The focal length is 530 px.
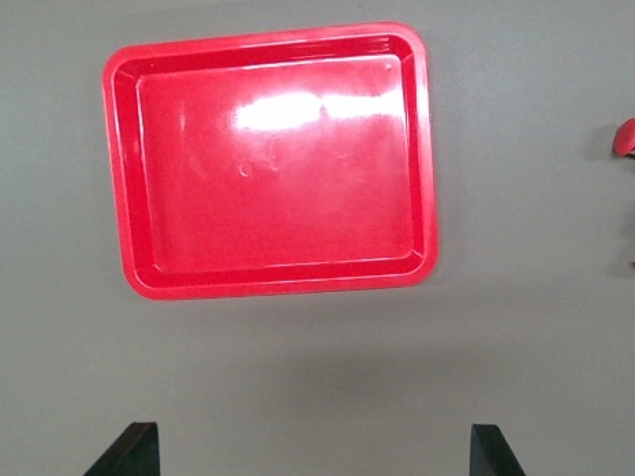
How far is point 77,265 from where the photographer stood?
61.1 cm

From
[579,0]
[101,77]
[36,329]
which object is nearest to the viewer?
[579,0]

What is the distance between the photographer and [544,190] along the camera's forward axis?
541mm

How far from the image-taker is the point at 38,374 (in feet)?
2.07

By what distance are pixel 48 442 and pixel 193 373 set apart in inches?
7.86

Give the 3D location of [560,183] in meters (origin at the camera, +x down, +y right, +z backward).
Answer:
(-0.057, 0.254, -0.538)

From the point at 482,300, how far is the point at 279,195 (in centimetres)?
24.6

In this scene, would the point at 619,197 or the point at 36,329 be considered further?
the point at 36,329

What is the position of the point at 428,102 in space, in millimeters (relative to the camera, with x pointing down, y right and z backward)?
(-135, 111, -523)

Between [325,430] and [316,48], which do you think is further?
[325,430]

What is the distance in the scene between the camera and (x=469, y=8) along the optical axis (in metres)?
0.53

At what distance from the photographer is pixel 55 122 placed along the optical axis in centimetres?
59.6

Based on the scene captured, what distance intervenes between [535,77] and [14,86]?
561mm

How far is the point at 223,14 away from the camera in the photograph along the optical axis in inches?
22.09

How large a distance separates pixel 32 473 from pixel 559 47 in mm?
765

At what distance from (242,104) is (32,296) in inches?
12.91

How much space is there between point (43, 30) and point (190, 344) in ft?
1.24

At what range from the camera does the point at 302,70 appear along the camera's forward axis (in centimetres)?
55.5

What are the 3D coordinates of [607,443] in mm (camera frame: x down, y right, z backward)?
(227, 319, -561)

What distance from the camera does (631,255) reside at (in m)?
0.54

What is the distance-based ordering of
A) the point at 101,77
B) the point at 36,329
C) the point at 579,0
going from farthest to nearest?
the point at 36,329 > the point at 101,77 > the point at 579,0

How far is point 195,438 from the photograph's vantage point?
61.7 centimetres

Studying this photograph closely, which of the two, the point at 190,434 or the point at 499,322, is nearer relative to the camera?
the point at 499,322
